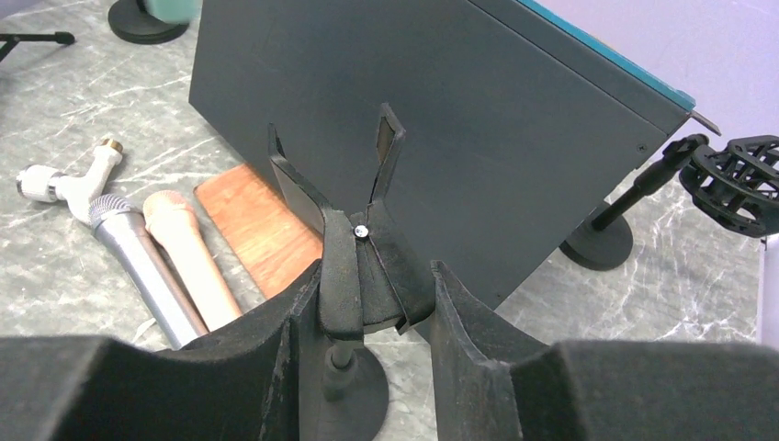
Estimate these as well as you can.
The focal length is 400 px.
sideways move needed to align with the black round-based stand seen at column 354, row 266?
Left by 0.8 centimeters
